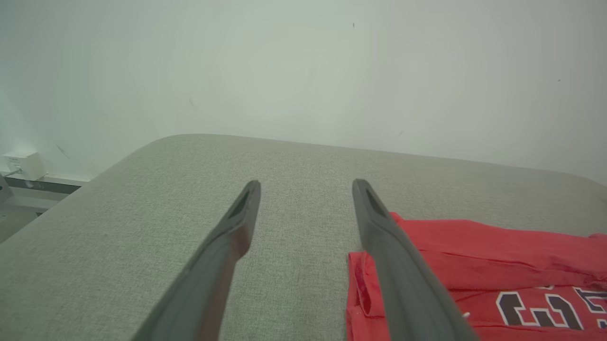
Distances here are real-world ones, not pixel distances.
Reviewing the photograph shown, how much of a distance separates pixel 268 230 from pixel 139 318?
130mm

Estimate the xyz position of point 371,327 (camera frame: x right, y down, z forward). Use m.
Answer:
(0.049, 0.110, 0.166)

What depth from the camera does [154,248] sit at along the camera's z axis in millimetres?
223

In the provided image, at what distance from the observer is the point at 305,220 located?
0.865ft

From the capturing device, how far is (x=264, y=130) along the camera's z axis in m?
0.643

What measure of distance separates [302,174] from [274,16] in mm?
405

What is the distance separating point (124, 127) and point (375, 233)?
79.2 centimetres

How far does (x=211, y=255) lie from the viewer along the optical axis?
0.069 m

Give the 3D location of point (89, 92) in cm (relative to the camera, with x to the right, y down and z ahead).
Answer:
(-57.6, -23.3, 58.7)

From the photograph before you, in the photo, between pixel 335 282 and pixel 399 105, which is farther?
pixel 399 105

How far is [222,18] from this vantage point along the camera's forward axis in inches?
20.22

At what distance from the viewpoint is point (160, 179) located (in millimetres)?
323

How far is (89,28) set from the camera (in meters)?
0.516

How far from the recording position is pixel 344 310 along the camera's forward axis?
189 mm

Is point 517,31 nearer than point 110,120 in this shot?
Yes

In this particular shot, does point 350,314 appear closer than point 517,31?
Yes

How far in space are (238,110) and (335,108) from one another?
10.15 inches
